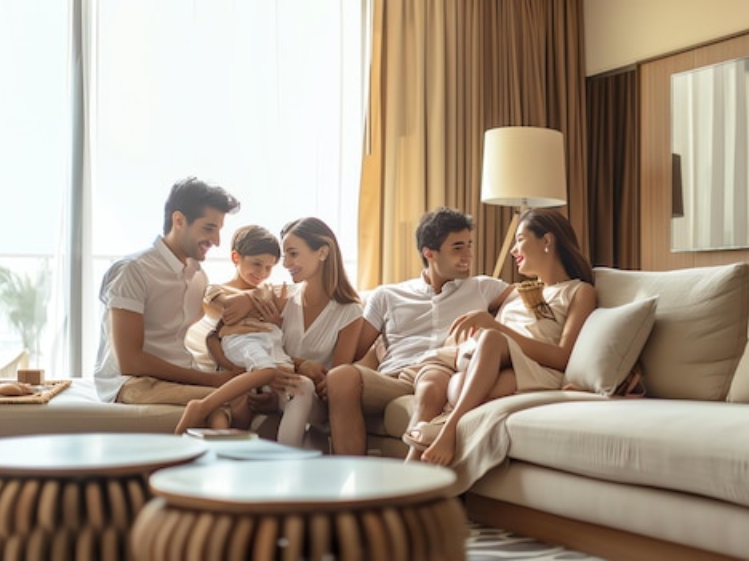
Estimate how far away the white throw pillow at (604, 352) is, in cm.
329.3
